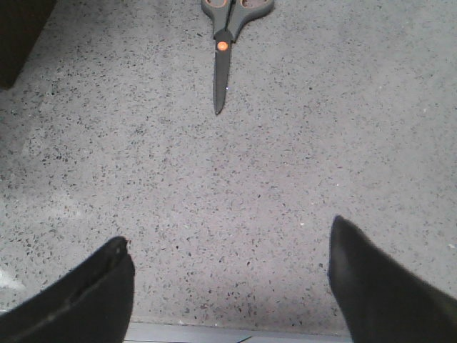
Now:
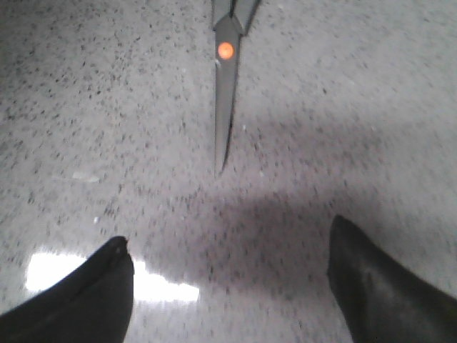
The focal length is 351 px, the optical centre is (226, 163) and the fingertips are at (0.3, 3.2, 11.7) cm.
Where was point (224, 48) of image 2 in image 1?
[221, 44]
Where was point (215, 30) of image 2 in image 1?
[215, 38]
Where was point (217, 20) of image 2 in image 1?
[216, 31]
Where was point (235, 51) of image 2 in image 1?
[229, 48]
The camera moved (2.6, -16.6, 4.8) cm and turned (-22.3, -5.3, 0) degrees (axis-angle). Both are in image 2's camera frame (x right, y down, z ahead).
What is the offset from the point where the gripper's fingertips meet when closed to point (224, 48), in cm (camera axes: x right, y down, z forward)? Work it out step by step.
In image 1: (221, 44)
Lens distortion: small
With the camera's turn undone = (221, 44) rotated by (22.3, 5.3, 0) degrees = (257, -143)
Disparity in y = -143 - 48 = -191 px
Pixels from centre = -143 - 163 = -306 px
Depth = (focal length * move down - pixels from centre * move ahead) / disparity = (351 * (-16.6) - (-306) * 4.8) / (-191) = (-5826.6 - (-1468.8)) / (-191) = -4357.8 / (-191) = 22.8 cm
Right of the camera = (x - centre x) * depth / focal length = (224 - 226) * 22.8 / 351 = -0.1 cm
Down from the camera = (y - centre y) * depth / focal length = (48 - 163) * 22.8 / 351 = -7.5 cm
From the fingertips = (right, down, depth) - fingertips = (-0.1, -7.5, 22.8) - (0.3, 3.2, 11.7) = (-0.4, -10.7, 11.1) cm
Is that point where the fingertips would close? no
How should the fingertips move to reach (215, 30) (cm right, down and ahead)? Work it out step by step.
In image 1: (215, 38)
Lens distortion: small
With the camera's turn undone = (215, 38) rotated by (22.3, 5.3, 0) degrees = (249, -152)
Disparity in y = -152 - 30 = -182 px
Pixels from centre = -152 - 163 = -315 px
Depth = (focal length * move down - pixels from centre * move ahead) / disparity = (351 * (-16.6) - (-315) * 4.8) / (-182) = (-5826.6 - (-1512)) / (-182) = -4314.6 / (-182) = 23.7 cm
Right of the camera = (x - centre x) * depth / focal length = (215 - 226) * 23.7 / 351 = -0.7 cm
Down from the camera = (y - centre y) * depth / focal length = (30 - 163) * 23.7 / 351 = -9.0 cm
From the fingertips = (right, down, depth) - fingertips = (-0.7, -9.0, 23.7) - (0.3, 3.2, 11.7) = (-1.0, -12.2, 12.0) cm
Is that point where the fingertips would close? no
